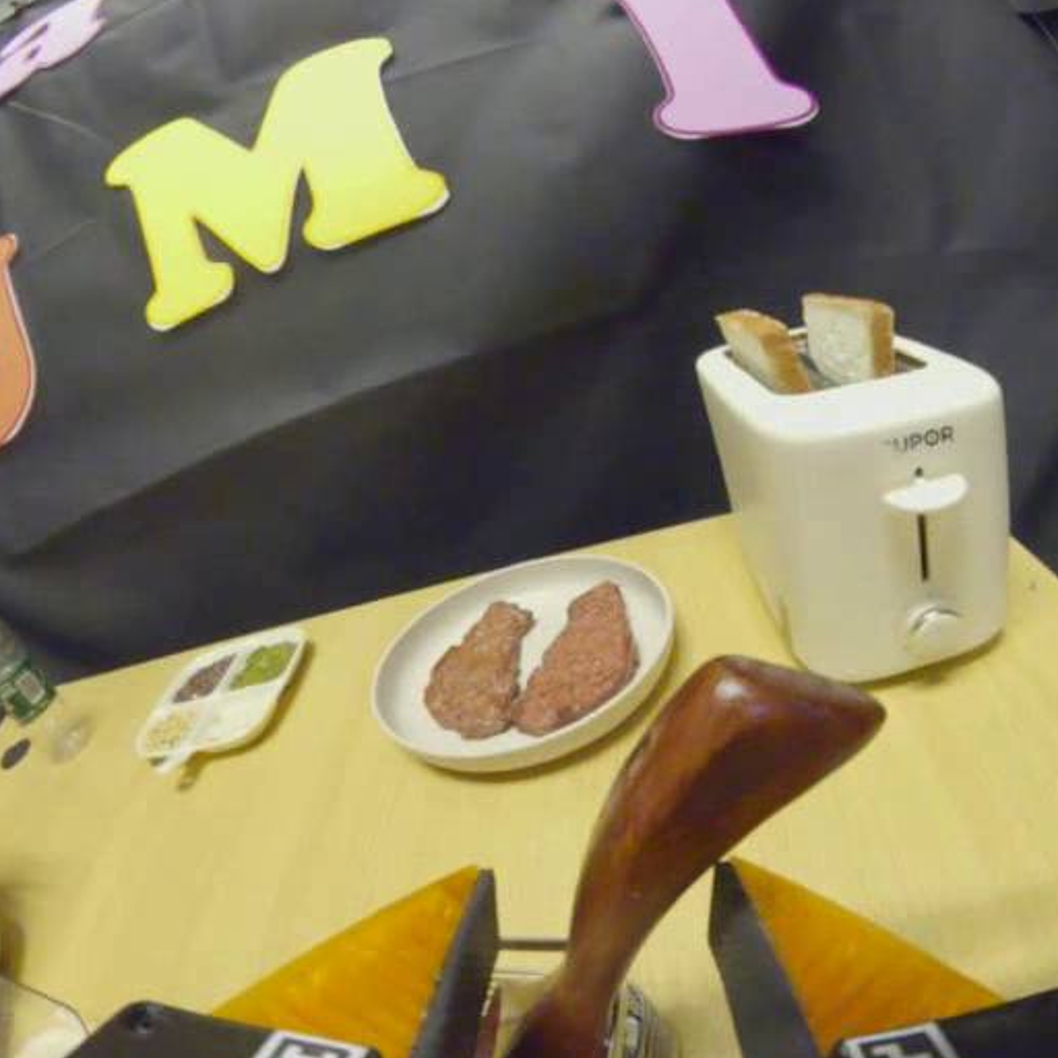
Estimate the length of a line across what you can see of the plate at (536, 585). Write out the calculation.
Actual size: about 20.3 cm
Opposite edges: (374, 715), (672, 616)
Apparent size = sqrt((672 - 374)^2 + (715 - 616)^2) = 314 px
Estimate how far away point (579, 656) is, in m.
0.412
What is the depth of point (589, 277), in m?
0.558
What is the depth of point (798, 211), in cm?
51.2
